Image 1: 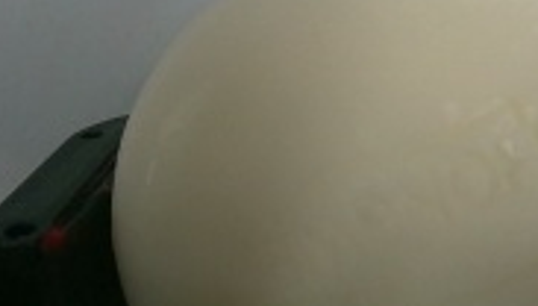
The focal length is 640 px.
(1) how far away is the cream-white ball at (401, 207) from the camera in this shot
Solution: Roughly 66 mm.
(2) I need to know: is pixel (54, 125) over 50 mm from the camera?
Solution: yes
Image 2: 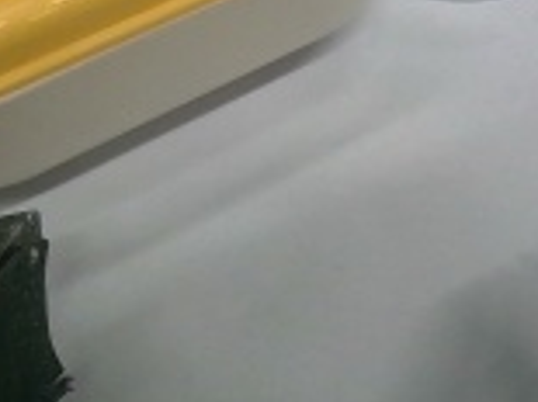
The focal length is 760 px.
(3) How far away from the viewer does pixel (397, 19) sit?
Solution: Depth: 143 mm.
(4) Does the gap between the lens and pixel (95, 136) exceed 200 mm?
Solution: no
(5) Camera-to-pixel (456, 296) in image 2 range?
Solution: The camera is 115 mm from pixel (456, 296) in image 2.
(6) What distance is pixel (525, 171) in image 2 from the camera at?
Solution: Looks like 127 mm.
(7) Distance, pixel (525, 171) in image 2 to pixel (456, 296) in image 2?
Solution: Somewhere around 27 mm.
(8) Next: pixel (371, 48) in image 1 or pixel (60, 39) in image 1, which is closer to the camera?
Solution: Pixel (371, 48) in image 1.
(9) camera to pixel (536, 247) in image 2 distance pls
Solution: That's 119 mm.
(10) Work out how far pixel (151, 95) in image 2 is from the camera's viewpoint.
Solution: Its depth is about 112 mm.
